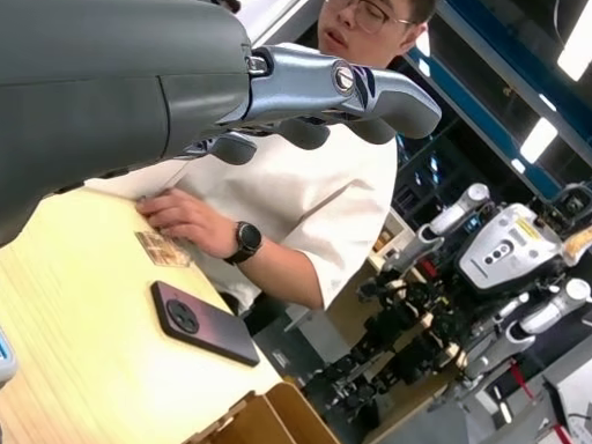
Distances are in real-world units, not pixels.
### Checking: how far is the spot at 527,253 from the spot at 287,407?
That's roughly 190.1 cm.

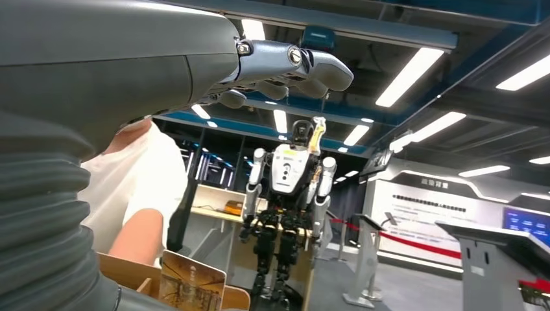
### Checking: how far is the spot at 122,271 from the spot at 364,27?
That's roughly 276.9 cm.

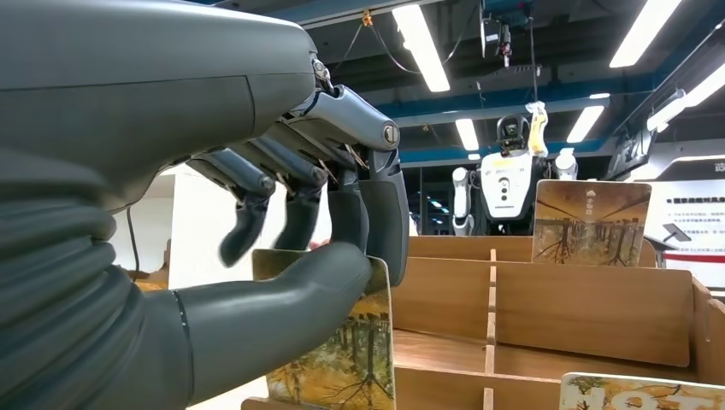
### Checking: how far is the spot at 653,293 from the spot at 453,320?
That's roughly 11.1 cm.

